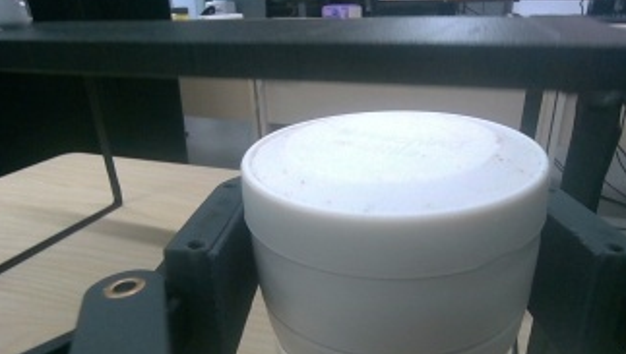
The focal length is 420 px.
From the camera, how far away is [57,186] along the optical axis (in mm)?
602

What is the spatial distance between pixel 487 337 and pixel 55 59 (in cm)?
21.9

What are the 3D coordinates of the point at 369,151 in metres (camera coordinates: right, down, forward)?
(0.011, -0.005, 0.078)

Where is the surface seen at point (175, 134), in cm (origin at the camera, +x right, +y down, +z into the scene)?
(-51.8, -16.2, 164.4)

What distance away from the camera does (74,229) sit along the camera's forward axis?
483mm

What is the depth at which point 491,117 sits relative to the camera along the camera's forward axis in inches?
58.97

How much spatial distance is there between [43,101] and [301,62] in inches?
62.38

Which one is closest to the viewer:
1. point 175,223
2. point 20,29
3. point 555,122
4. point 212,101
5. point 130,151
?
point 20,29

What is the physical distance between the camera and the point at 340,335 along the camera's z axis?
6.7 centimetres

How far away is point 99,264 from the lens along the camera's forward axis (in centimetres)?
41.8

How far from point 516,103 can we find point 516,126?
0.284 ft

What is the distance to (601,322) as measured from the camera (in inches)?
2.62

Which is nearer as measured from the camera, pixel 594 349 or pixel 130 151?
pixel 594 349

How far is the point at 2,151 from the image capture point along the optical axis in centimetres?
138.5

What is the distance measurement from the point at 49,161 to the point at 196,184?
288 millimetres

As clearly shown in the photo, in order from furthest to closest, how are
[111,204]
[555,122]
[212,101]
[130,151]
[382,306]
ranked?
[212,101] → [130,151] → [555,122] → [111,204] → [382,306]

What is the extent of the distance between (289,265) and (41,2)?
166.8 cm

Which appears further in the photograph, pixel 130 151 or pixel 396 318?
pixel 130 151

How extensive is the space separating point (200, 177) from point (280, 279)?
55.4 cm

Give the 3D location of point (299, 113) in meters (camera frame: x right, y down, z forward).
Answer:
(-0.056, -0.281, 1.864)

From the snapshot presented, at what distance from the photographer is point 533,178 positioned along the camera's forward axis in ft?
0.209

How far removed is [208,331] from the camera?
74 millimetres

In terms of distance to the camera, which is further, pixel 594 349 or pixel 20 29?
pixel 20 29
